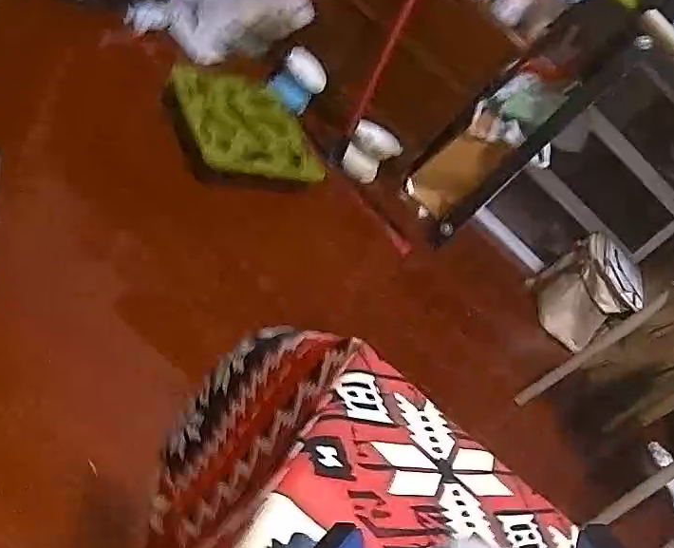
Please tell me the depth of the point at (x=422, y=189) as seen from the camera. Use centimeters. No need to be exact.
173
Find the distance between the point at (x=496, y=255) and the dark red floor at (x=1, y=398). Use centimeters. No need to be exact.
135
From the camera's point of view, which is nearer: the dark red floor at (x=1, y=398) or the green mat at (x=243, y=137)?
dark red floor
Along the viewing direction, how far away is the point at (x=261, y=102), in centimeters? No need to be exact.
149
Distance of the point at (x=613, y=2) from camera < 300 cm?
Yes
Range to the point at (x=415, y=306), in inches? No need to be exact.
57
